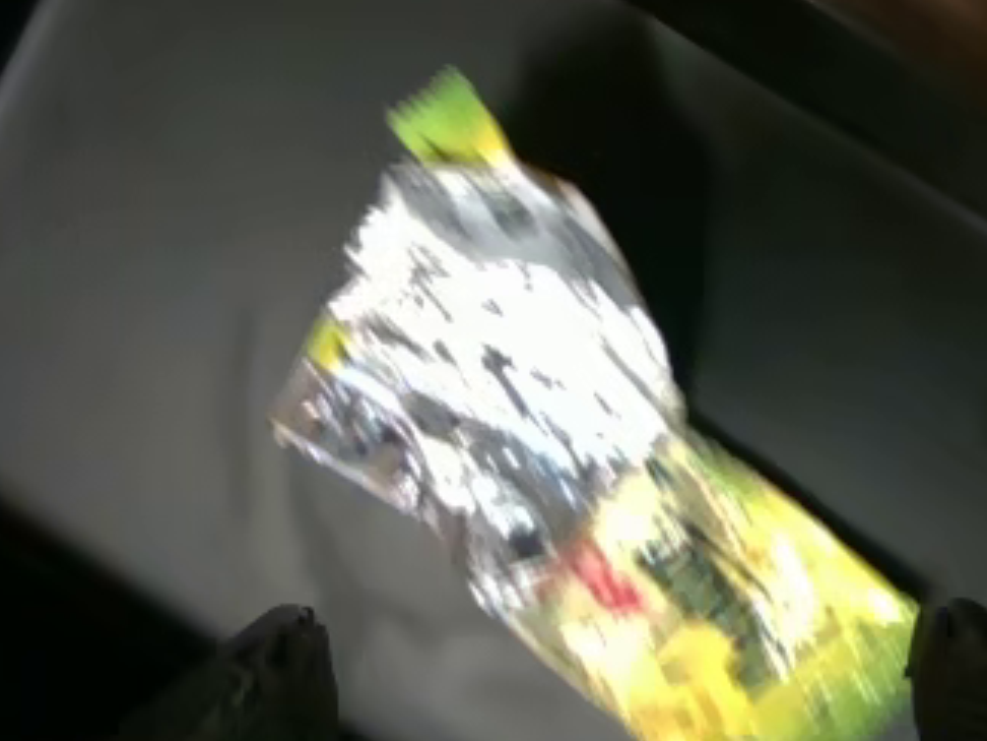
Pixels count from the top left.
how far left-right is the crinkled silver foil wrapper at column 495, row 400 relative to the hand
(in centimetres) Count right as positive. -2.2
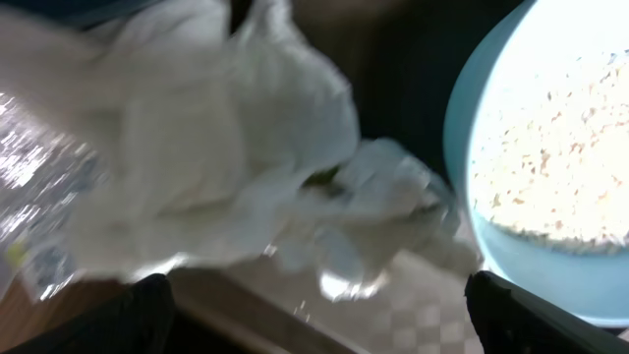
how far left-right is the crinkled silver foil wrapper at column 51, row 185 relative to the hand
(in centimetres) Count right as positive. -9.1
